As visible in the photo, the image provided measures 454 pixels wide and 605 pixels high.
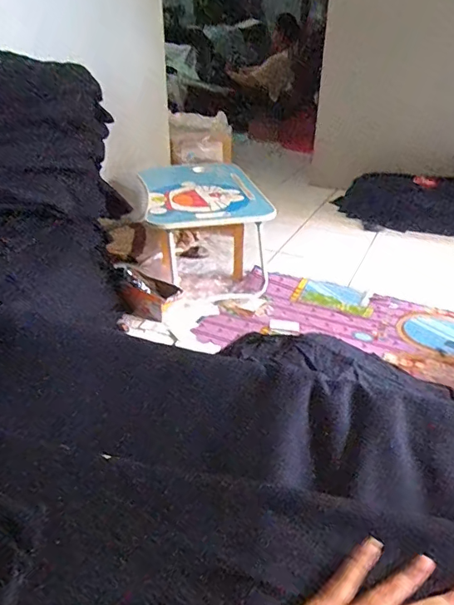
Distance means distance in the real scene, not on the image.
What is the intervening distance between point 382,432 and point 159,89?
5.625 feet

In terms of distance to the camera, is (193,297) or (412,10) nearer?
(193,297)

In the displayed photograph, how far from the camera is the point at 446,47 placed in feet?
7.724

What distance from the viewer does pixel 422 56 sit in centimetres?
237.4

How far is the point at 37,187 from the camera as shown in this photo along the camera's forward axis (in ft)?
3.442

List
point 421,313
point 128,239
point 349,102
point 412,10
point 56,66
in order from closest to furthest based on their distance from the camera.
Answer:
point 56,66, point 421,313, point 128,239, point 412,10, point 349,102

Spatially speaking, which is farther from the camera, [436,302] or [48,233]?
[436,302]

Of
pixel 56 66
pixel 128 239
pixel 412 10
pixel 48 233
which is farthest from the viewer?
pixel 412 10

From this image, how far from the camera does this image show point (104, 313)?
137.2 centimetres

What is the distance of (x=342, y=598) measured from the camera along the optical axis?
1.180ft

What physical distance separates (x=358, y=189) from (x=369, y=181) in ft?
0.202

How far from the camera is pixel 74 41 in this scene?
125.0 centimetres

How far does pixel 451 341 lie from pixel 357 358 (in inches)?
15.54

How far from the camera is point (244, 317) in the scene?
4.460 ft

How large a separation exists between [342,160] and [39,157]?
2.011 meters

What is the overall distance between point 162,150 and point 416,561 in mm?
1996

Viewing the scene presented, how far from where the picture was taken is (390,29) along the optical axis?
2267mm

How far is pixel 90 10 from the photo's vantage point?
1249mm

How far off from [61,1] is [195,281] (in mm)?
820

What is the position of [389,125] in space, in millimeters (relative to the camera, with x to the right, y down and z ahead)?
(900, -983, 2588)

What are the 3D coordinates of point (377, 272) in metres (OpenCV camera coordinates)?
(0.519, -0.105, 1.616)

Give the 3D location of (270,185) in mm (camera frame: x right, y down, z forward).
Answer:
(247, -661, 2647)
